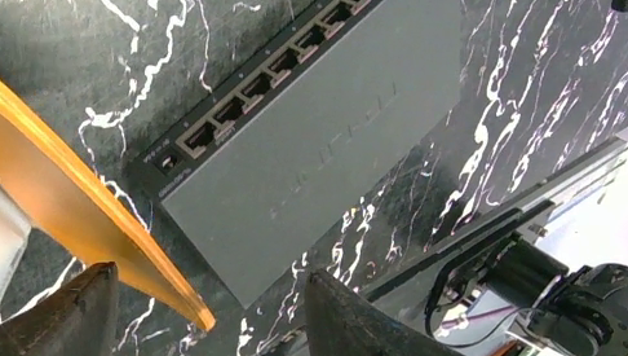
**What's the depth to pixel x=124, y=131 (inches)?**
~7.7 inches

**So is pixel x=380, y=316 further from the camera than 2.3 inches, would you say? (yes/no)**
Yes

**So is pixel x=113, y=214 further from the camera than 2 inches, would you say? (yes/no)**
Yes

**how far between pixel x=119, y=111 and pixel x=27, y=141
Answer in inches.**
~2.9 inches

